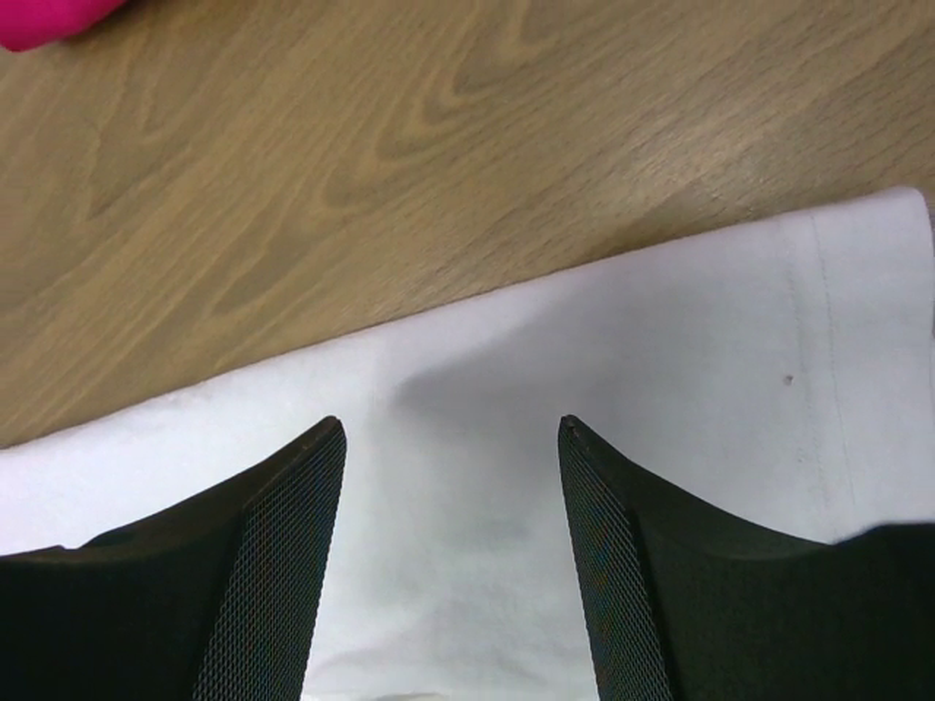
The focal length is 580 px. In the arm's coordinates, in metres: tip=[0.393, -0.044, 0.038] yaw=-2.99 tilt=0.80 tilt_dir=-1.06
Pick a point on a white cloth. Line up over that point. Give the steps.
White cloth: pixel (751, 358)
Going straight down, the gripper lands at: (476, 410)
Gap right in the image ≈ 0.074 m
Gap up in the image ≈ 0.019 m
Image right, in the arm's axes = (cos(yaw), sin(yaw)) = (cos(-2.99), sin(-2.99)) = (-0.989, -0.151)
Image up, in the arm's axes = (-sin(yaw), cos(yaw)) = (0.151, -0.989)
Move = gap right · image right + gap up · image up = 0.074 · (-0.989, -0.151) + 0.019 · (0.151, -0.989) = (-0.070, -0.030) m
Target = tip + move = (0.393, -0.044) + (-0.070, -0.030) = (0.323, -0.074) m
Length of the move = √((-0.070)² + (-0.030)²) = 0.076 m
Lined up to begin with (within 0.02 m)? 0.076 ≥ 0.02, so no
